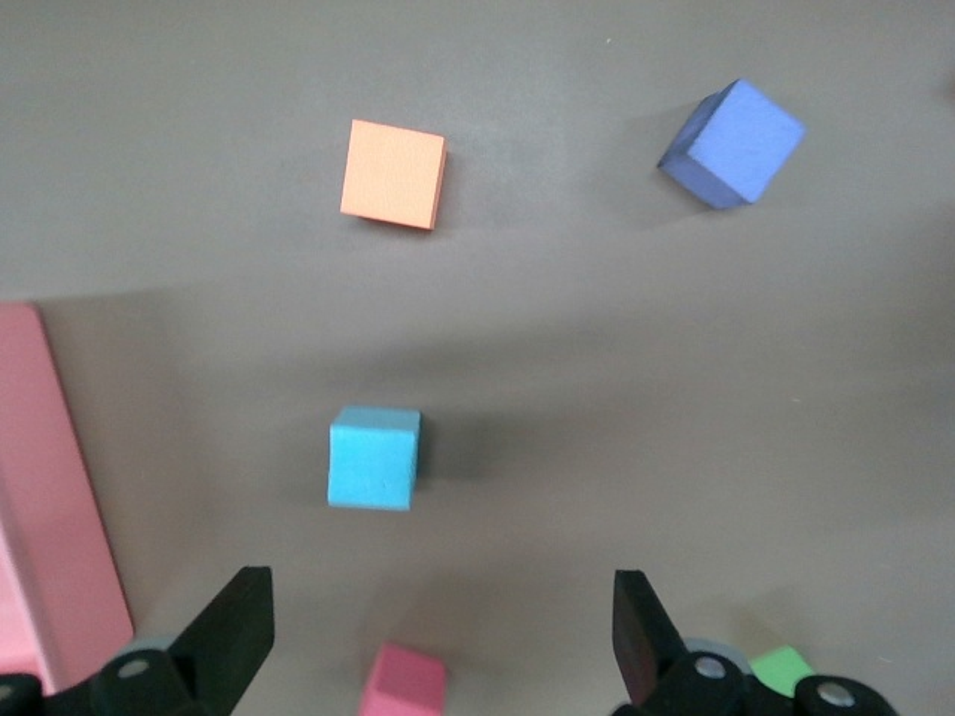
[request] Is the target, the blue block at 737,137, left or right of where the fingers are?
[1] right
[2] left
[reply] [1] right
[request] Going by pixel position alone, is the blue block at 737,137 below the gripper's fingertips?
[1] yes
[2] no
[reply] [2] no
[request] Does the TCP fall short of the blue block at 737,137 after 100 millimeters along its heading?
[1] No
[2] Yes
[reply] [2] Yes
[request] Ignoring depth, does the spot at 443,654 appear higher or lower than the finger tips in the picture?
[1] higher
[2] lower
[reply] [2] lower
